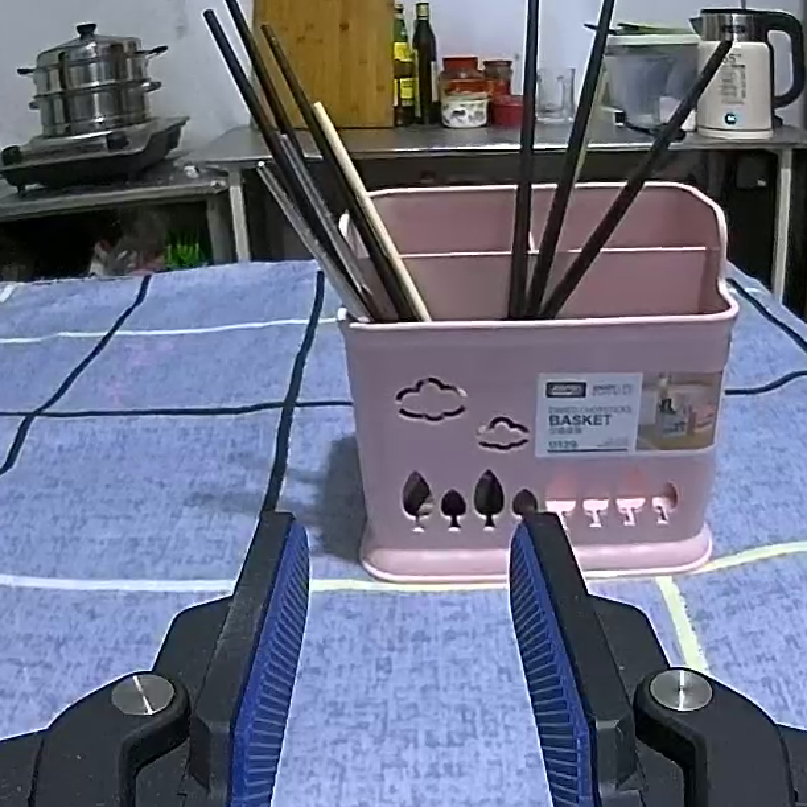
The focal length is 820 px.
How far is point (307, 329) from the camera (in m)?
0.59
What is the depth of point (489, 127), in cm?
161.0
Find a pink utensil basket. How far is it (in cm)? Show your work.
Pixel: (485, 418)
Endpoints: (351, 388), (722, 377)
Size in pixels = √((722 - 351)² + (388 - 377)²) = 371 px
Actual size ≈ 13.6 cm
Distance from the camera = focal length · actual size / size in pixels = 820 · 13.6 / 371 = 30.1 cm
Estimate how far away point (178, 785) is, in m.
0.07
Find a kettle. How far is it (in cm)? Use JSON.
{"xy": [741, 102], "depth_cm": 130.1}
